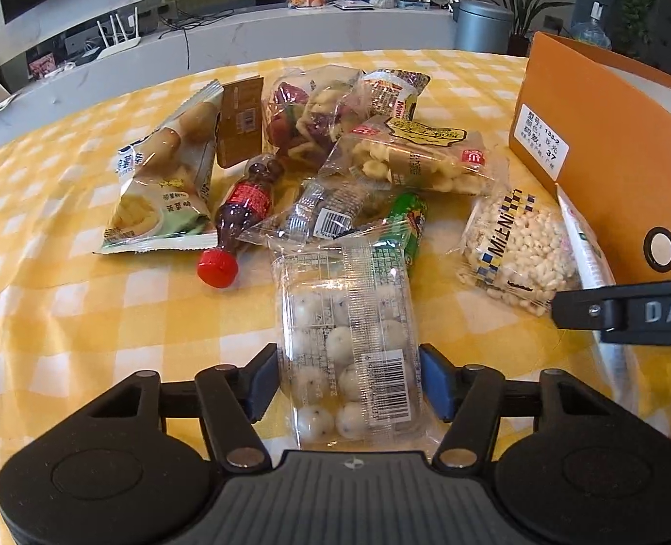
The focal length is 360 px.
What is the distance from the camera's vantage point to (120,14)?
3.615ft

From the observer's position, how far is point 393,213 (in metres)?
0.19

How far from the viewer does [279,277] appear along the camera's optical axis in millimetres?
142

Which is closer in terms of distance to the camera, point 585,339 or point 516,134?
point 585,339

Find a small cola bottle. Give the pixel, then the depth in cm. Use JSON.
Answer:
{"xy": [239, 209], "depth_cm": 19.4}

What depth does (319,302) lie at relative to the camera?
13.6 cm

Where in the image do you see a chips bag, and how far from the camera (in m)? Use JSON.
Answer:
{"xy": [167, 184], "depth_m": 0.183}

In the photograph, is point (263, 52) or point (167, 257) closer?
point (167, 257)

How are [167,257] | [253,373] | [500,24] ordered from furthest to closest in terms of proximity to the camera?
[500,24]
[167,257]
[253,373]

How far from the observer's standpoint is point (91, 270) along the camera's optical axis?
0.22 metres

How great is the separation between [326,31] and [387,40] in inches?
10.91

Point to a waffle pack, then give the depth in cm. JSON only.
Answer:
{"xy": [419, 160], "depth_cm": 18.2}

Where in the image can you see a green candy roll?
(407, 229)

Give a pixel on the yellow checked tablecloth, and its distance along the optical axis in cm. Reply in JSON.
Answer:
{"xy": [60, 330], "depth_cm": 18.1}

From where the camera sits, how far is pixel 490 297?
18.7 cm

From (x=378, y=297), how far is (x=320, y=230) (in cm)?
5.6

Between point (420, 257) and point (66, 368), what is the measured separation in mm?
221

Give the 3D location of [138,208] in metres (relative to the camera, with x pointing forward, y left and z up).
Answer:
(0.184, 0.113, 0.036)

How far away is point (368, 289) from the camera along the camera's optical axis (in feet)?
0.45

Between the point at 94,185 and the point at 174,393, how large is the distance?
29.9 centimetres

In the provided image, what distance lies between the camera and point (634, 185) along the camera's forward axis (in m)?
0.15

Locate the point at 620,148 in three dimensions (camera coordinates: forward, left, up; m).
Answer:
(0.149, -0.161, 0.070)
